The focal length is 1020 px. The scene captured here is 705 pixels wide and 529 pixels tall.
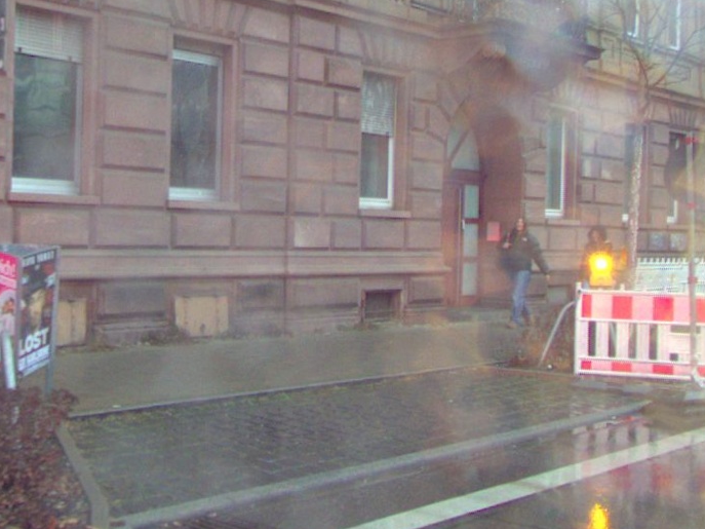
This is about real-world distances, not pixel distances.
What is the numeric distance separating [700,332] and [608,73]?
10.3m

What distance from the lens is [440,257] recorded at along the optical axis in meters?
16.4

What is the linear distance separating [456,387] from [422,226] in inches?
221

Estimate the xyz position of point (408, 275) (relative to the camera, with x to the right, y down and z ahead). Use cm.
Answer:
(78, 16, 1579)

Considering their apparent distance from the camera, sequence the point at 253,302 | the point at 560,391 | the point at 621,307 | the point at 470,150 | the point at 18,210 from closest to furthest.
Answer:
1. the point at 18,210
2. the point at 560,391
3. the point at 621,307
4. the point at 253,302
5. the point at 470,150

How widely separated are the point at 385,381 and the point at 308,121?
4.45 meters

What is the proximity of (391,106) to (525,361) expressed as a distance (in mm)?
4867

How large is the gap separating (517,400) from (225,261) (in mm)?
4148

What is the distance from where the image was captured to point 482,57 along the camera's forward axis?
648 inches

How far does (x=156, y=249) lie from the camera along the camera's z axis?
1179 cm

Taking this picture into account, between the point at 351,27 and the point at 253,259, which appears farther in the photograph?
the point at 351,27

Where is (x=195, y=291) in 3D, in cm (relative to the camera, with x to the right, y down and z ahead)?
(-189, 32, 1234)

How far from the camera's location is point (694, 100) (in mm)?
24112

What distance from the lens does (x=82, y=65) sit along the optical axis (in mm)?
11040

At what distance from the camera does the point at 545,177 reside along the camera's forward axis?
62.0 ft

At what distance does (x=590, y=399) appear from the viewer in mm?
10713

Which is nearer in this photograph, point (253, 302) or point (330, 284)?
point (253, 302)

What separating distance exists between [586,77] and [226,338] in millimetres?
10491

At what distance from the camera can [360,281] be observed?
14.7 m

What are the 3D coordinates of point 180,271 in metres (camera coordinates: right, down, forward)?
(-2.03, 0.09, 12.00)

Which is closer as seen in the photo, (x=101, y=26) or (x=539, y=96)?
(x=101, y=26)

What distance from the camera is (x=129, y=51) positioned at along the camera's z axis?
11.4 meters

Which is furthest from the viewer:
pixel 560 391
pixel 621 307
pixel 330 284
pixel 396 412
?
pixel 330 284
